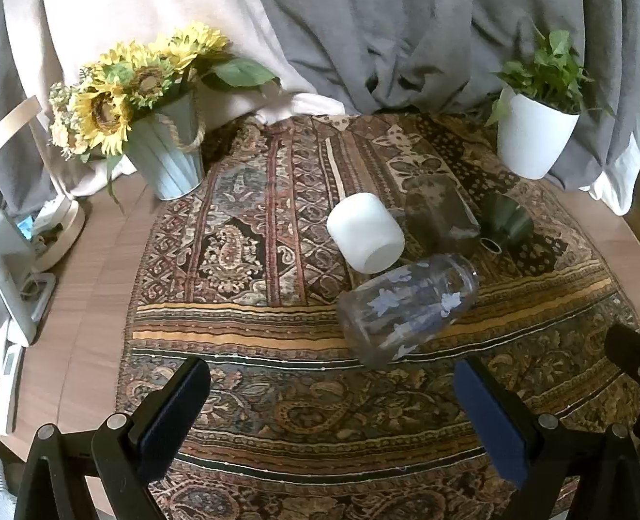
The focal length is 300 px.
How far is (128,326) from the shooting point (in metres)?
0.30

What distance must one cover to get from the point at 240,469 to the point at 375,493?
115 mm

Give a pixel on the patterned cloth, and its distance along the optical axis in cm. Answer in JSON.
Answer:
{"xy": [263, 323], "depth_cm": 29.1}

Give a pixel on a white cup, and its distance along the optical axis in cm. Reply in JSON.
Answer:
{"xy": [366, 231], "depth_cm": 28.4}

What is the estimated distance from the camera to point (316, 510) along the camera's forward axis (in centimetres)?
17.5

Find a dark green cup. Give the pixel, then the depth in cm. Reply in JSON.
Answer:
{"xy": [508, 221], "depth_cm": 29.0}

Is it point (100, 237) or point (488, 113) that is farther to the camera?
point (488, 113)

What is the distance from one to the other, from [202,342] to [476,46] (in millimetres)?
631

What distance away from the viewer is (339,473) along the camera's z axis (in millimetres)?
195

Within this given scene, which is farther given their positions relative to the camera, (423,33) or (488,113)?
(488,113)

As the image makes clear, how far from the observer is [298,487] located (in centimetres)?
18.9

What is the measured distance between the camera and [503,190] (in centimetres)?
39.8

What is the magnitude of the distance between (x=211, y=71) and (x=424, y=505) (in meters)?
0.57

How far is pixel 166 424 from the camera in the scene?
0.07 metres

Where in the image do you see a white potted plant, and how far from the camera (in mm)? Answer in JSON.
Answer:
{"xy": [537, 134], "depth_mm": 343}

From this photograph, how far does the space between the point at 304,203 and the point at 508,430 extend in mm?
370

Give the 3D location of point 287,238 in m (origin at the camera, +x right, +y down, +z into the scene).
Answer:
(-0.040, -0.026, 0.362)

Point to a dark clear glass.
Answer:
(440,214)

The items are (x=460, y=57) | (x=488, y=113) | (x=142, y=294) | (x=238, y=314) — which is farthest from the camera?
(x=488, y=113)

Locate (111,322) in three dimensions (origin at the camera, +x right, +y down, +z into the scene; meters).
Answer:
(-0.267, 0.076, 0.306)

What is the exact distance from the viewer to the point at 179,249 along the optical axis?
1.213 feet

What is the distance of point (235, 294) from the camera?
0.32m

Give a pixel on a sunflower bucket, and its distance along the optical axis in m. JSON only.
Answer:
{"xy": [169, 151], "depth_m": 0.376}
